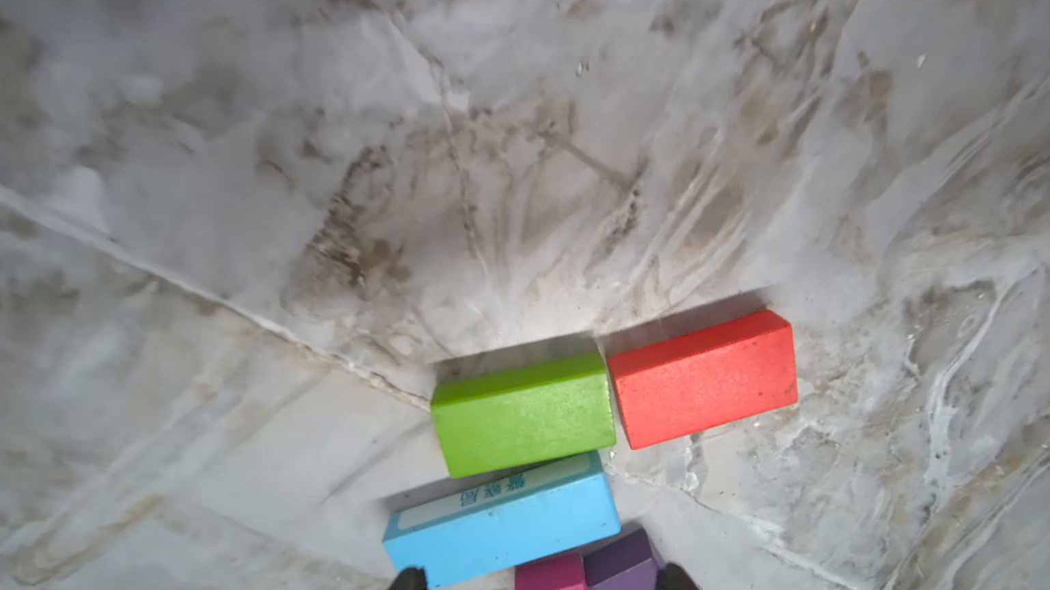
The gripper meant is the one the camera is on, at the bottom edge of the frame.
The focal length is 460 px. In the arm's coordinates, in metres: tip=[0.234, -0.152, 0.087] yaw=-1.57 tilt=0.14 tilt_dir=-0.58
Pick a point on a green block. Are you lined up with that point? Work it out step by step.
Green block: pixel (526, 416)
Going straight down, the gripper lands at: (528, 417)
Gap right in the picture ≈ -0.001 m
Gap up in the picture ≈ 0.000 m
Picture right, in the arm's axes = (cos(yaw), sin(yaw)) = (cos(-1.57), sin(-1.57)) = (0.001, -1.000)
Picture up, in the arm's axes = (-sin(yaw), cos(yaw)) = (1.000, 0.001)
Move = gap right × picture right + gap up × picture up = -0.001 × (0.001, -1.000) + 0.000 × (1.000, 0.001) = (0.000, 0.001) m
Target = tip + move = (0.234, -0.152) + (0.000, 0.001) = (0.234, -0.151) m
Distance to move = √(0.000² + 0.001²) = 0.001 m
Lined up (within 0.02 m)? 0.001 < 0.02, so yes
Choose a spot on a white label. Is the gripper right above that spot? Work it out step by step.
White label: pixel (485, 495)
Going straight down, the gripper lands at: (528, 417)
Gap right in the picture ≈ -0.017 m
Gap up in the picture ≈ -0.035 m
Picture right, in the arm's axes = (cos(yaw), sin(yaw)) = (cos(-1.57), sin(-1.57)) = (0.001, -1.000)
Picture up, in the arm's axes = (-sin(yaw), cos(yaw)) = (1.000, 0.001)
Move = gap right × picture right + gap up × picture up = -0.017 × (0.001, -1.000) + (-0.035) × (1.000, 0.001) = (-0.035, 0.017) m
Target = tip + move = (0.234, -0.152) + (-0.035, 0.017) = (0.199, -0.135) m
Distance to move = √((-0.035)² + 0.017²) = 0.039 m
Lined up (within 0.02 m)? 0.039 ≥ 0.02, so no
